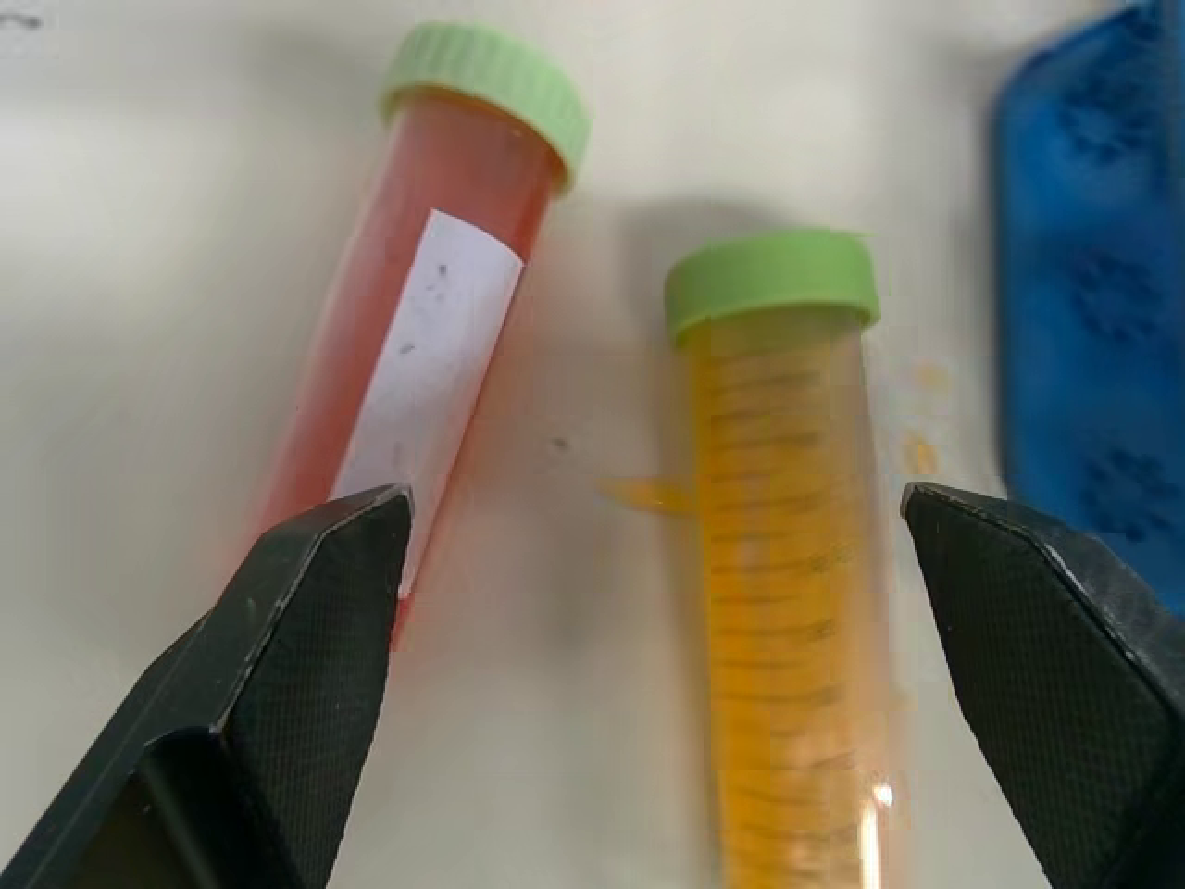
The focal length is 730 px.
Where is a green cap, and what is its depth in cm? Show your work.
Position in the image: (471, 60)
Endpoints: (397, 55), (587, 133)
Apparent size = sqrt((587 - 397)**2 + (133 - 55)**2) = 205 px
Physical size ~ 3.4 cm
Depth = focal length * physical size / apparent size = 730 * 3.4 / 205 = 12.1 cm
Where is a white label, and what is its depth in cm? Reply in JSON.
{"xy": [450, 313], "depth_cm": 11.3}
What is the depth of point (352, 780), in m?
0.07
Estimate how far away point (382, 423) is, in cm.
11.0
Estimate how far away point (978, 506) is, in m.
0.08
